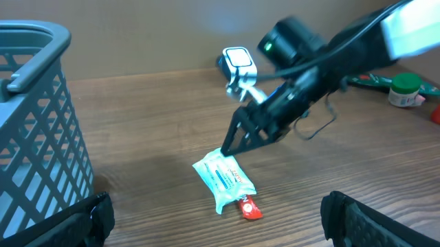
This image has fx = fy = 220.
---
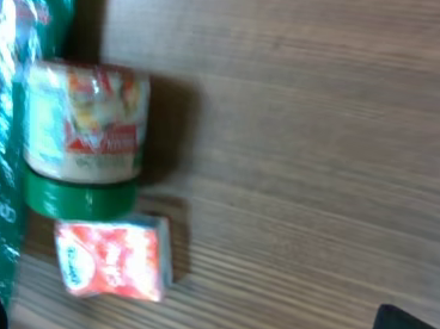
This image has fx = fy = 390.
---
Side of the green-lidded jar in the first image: right.
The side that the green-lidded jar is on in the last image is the left.
